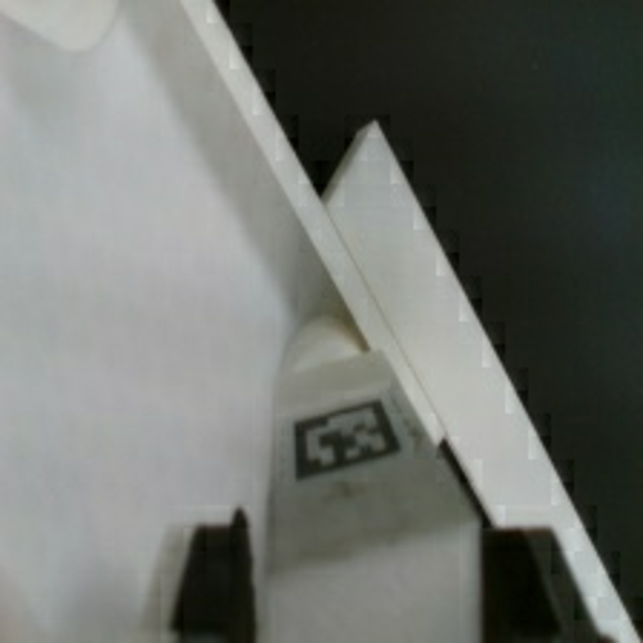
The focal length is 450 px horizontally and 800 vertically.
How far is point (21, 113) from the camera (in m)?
0.145
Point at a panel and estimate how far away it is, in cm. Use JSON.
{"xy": [116, 288], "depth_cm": 15.3}
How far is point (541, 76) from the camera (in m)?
0.163
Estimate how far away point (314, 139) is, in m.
0.157
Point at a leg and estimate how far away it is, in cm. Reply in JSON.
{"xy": [345, 432], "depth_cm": 9.2}
